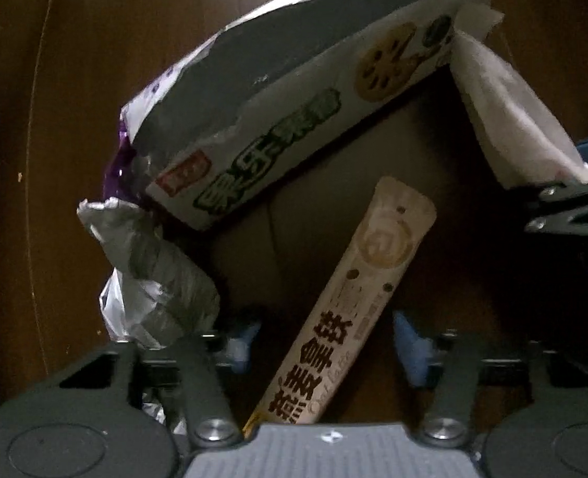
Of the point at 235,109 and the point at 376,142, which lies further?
the point at 376,142

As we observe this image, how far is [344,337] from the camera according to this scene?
0.148 metres

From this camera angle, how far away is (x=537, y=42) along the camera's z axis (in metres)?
0.165

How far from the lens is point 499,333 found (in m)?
0.152

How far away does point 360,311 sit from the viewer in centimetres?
14.9

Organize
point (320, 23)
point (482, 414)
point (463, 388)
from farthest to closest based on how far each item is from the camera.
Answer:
point (482, 414)
point (320, 23)
point (463, 388)

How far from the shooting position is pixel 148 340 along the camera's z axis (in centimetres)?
10.4

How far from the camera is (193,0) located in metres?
0.178

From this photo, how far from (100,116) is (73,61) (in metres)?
0.046

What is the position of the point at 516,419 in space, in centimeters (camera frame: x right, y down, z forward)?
(3.8, 3.3, 5.6)

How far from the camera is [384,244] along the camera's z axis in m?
0.152

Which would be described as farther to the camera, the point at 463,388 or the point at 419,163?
the point at 419,163

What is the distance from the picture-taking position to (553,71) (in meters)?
0.162

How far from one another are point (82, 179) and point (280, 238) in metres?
0.104

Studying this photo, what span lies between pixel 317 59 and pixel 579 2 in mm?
209

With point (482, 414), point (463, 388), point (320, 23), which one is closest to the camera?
point (463, 388)

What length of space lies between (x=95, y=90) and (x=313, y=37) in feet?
0.436

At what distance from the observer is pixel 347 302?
14.9 centimetres

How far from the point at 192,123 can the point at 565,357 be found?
0.118 meters

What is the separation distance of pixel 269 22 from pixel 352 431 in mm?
102

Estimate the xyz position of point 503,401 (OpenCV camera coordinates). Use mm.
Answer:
(93, 75, 148)

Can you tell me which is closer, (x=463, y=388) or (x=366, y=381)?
(x=463, y=388)

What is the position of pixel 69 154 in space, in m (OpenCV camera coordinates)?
(-0.115, -0.041, 0.173)
